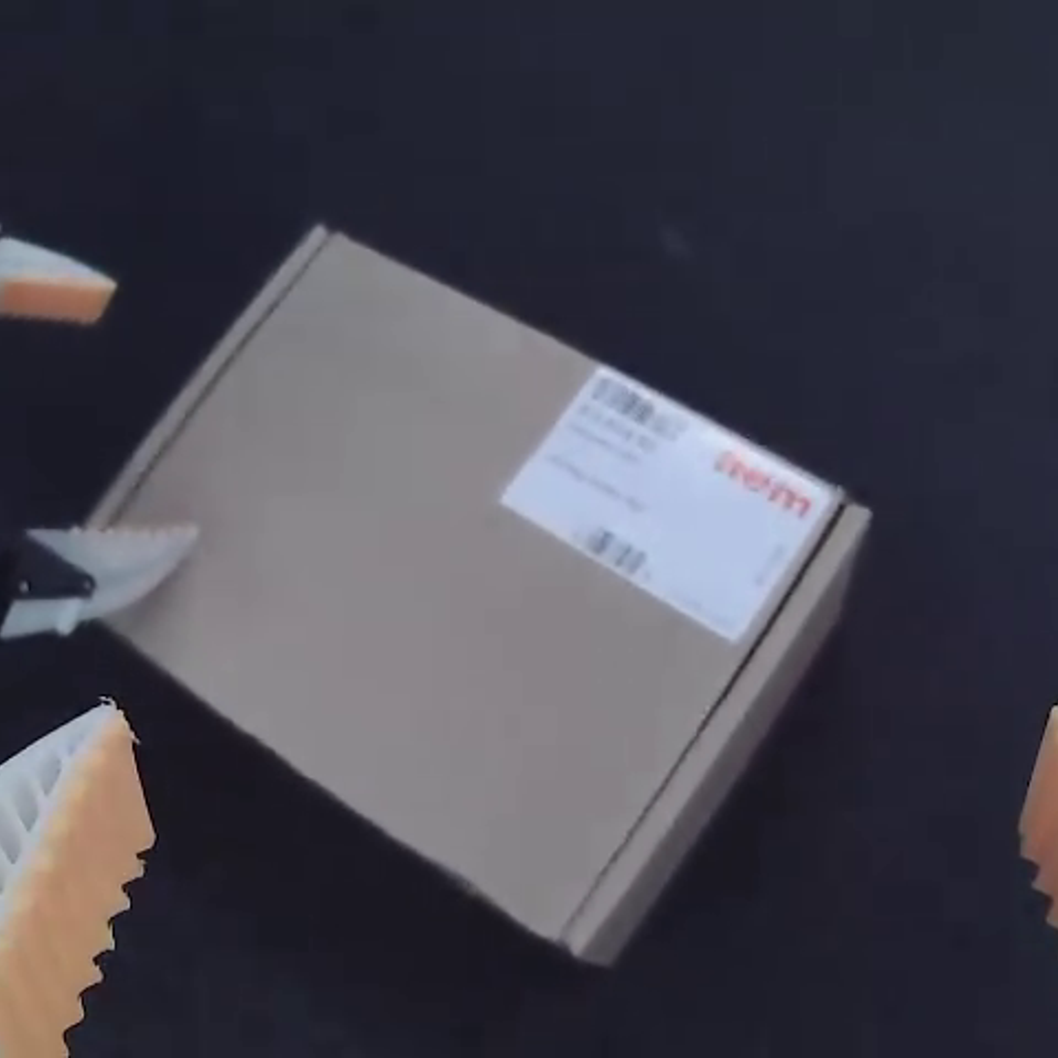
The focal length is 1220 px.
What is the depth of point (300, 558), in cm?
29.8
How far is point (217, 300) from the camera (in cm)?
45.2
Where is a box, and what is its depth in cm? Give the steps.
Location: (514, 600)
Edges: (321, 785), (600, 367)
Apparent size = √((600 - 321)² + (785 - 367)²) = 503 px
Actual size ≈ 12.4 cm
Distance from the camera = focal length · actual size / apparent size = 1220 · 12.4 / 503 = 30.1 cm
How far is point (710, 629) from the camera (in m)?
0.277
